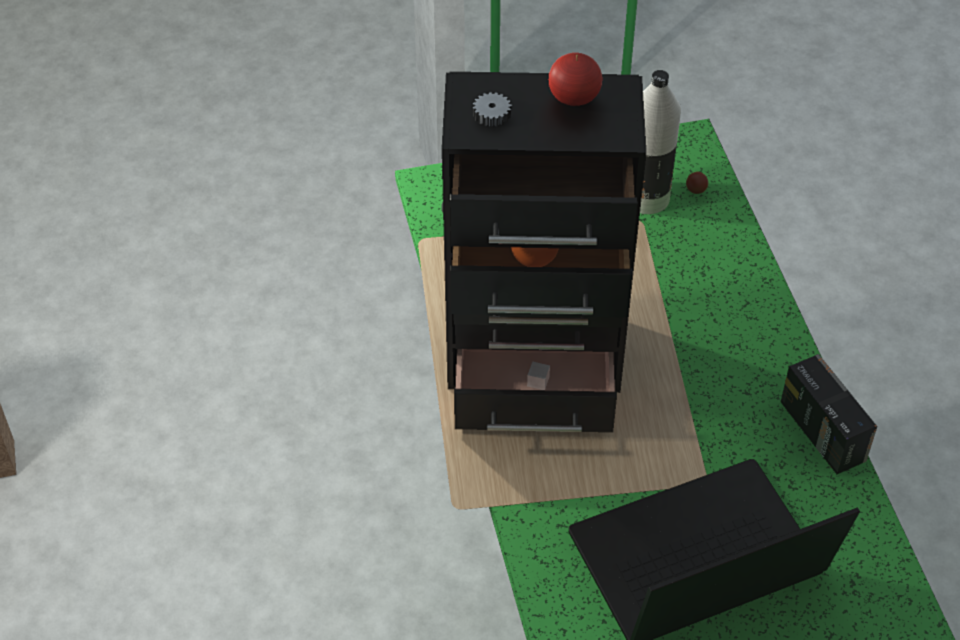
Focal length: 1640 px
Input: I'd like to know which is nearer the camera: the spot at pixel (123, 44) or the ball @ (697, 182). Answer in a sentence.
Output: That would be the ball @ (697, 182).
Input: I'd like to know which is nearer the camera: the cube @ (538, 375) or the spot at pixel (279, 553). Answer in a sentence.
Output: That would be the cube @ (538, 375).
Input: I'd like to know which is nearer the camera: the bottle @ (659, 142) or the spot at pixel (583, 218). Answer in a sentence.
Output: That would be the spot at pixel (583, 218).
